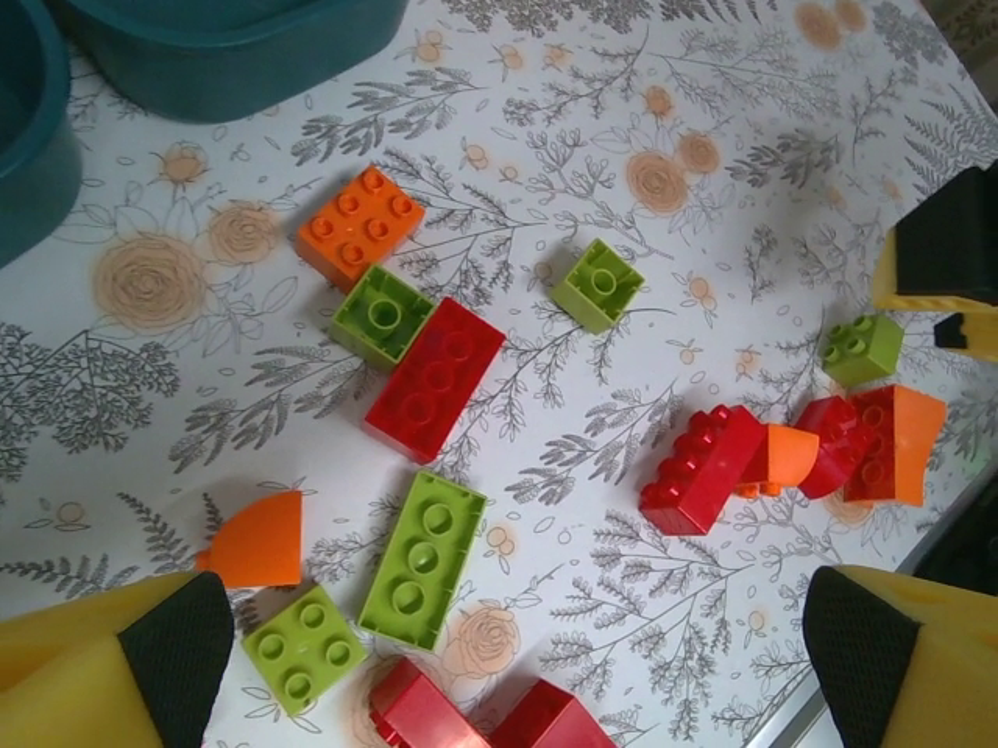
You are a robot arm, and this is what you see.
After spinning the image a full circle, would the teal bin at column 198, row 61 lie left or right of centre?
Left
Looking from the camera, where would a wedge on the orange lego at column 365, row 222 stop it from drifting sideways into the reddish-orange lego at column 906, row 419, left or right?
Right
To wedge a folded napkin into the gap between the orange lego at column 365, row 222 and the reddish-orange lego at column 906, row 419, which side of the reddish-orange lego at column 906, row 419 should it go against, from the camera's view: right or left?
Left
